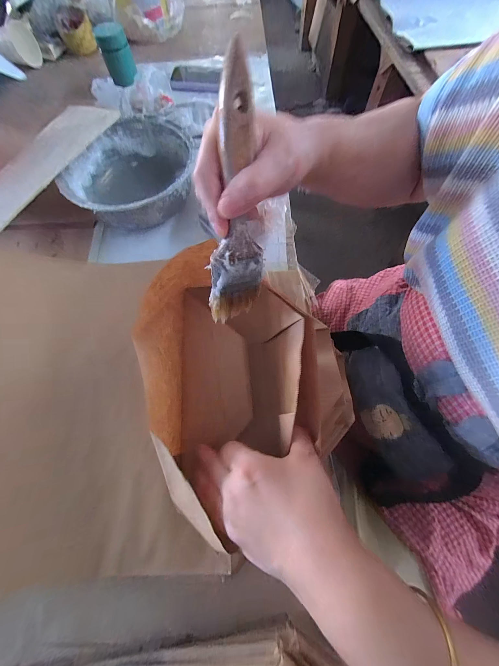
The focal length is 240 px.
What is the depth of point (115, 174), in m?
0.381
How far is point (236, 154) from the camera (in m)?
0.180
